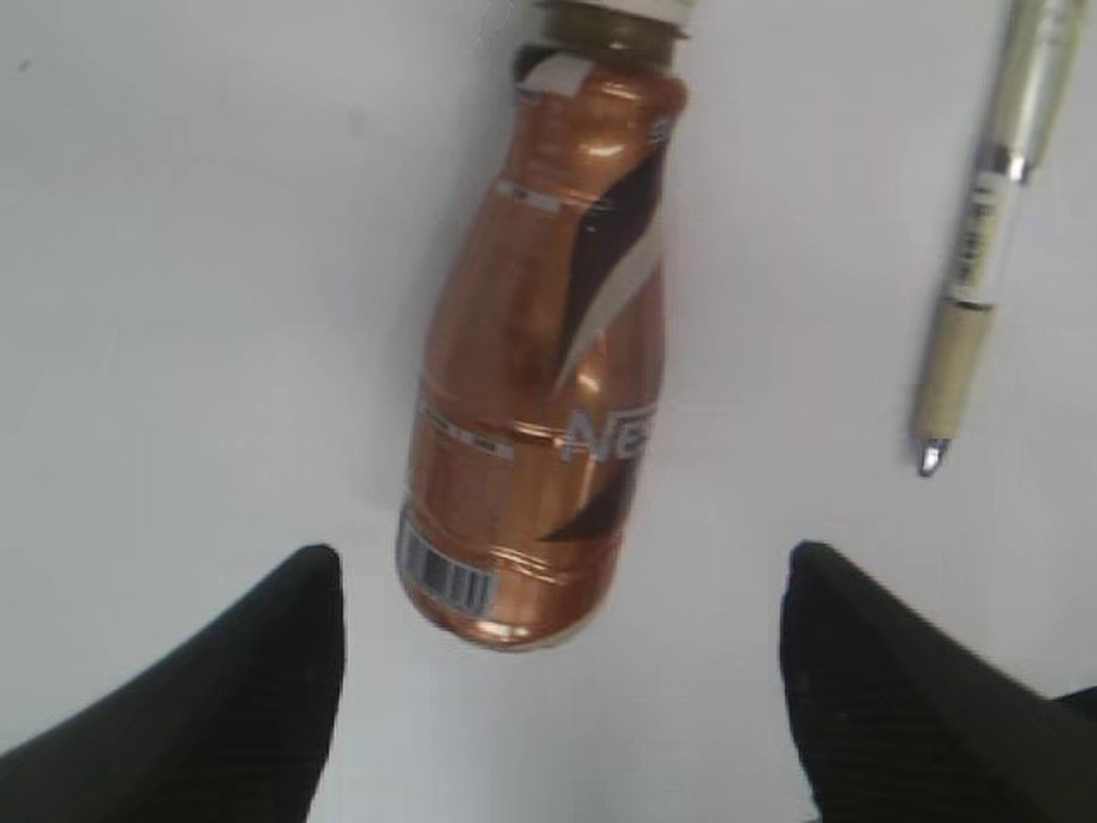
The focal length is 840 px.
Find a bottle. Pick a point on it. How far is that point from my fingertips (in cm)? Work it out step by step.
Where the fingertips would meet: at (565, 606), depth ≈ 12.0 cm
Bottle: at (542, 369), depth ≈ 17.7 cm
Ahead = object depth - fingertip depth = 17.7 - 12.0 = 5.7 cm
Right of the fingertips ≈ -0.4 cm
Down from the fingertips ≈ -3.5 cm
Total distance = sqrt(ahead^2 + right^2 + down^2) = sqrt(5.7^2 + (-0.4)^2 + (-3.5)^2) = 6.7 cm
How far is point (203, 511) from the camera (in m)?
0.250
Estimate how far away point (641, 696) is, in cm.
28.6
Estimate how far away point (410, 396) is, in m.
0.238
